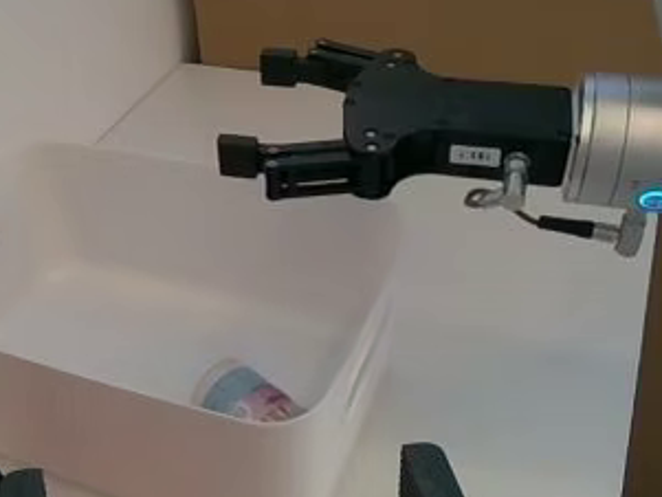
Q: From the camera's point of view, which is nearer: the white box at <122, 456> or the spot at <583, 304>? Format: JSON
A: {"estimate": "white box at <122, 456>"}
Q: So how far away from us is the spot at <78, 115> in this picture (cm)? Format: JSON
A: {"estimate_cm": 79.2}
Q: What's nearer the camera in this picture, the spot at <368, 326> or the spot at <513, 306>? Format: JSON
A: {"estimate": "spot at <368, 326>"}
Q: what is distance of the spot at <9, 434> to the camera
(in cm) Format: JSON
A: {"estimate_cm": 49.6}
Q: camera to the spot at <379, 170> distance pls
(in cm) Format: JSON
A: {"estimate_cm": 37.6}
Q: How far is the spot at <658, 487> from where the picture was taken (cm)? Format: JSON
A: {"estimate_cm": 111.0}
